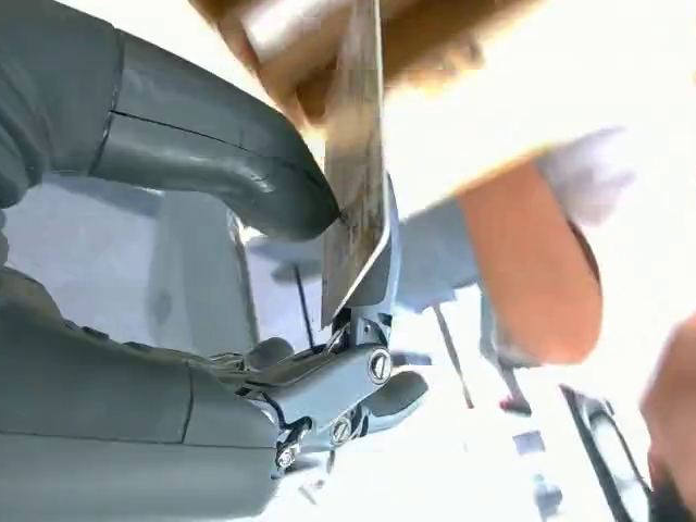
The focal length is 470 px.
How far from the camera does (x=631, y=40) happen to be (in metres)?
0.424

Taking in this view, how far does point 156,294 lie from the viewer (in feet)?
4.400

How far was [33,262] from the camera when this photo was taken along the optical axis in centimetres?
183.8

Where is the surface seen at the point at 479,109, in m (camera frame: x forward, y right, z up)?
(0.460, 0.126, 0.147)

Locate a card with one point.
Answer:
[355,164]

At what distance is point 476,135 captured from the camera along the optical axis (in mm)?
500

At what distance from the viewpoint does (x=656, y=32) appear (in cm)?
42.4

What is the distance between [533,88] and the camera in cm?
45.1

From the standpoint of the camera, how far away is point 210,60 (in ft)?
1.126

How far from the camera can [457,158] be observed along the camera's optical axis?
529mm

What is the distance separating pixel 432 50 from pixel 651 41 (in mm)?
344

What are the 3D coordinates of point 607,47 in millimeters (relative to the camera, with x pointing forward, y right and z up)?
(424, 230, 190)

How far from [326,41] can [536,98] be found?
332mm
